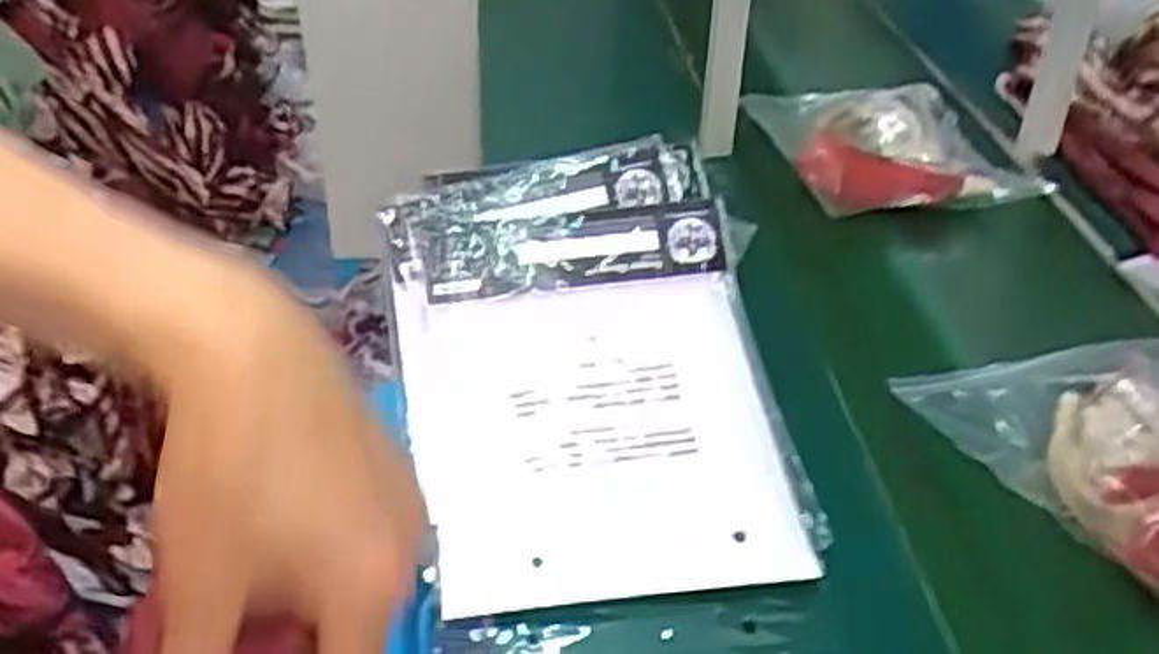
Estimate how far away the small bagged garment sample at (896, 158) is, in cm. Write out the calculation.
Endpoints: (739, 100), (1053, 188)
Actual span ≈ 41.3 cm
Apparent span = √((1053 − 739)² + (188 − 100)²) = 326 px
Focal length ≈ 1070 px
Distance from the camera = focal length × actual span / apparent span = 1070 × 41.3 / 326 = 135.6 cm
